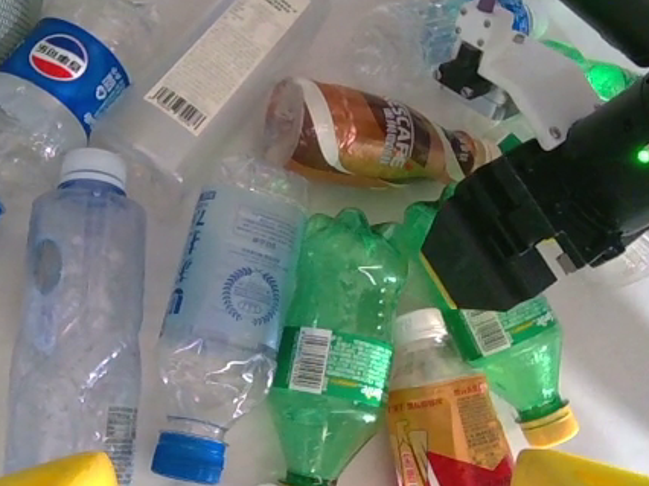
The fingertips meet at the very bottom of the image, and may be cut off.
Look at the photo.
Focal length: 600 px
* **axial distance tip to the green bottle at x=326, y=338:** 18 centimeters
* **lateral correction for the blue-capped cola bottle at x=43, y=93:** Left
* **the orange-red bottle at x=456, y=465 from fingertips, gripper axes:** Right 7 centimeters, down 15 centimeters, forward 15 centimeters
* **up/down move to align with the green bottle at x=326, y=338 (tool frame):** Down 9 centimeters
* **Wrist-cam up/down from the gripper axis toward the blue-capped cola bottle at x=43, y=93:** Up
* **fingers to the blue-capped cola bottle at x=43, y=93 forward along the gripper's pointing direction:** 22 centimeters
